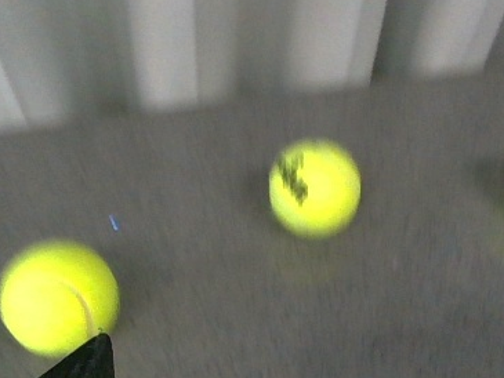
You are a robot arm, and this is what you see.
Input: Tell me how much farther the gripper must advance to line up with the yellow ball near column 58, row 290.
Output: 17.4 centimetres
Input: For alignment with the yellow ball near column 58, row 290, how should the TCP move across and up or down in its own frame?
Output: Left 13.3 centimetres, then down 10.5 centimetres
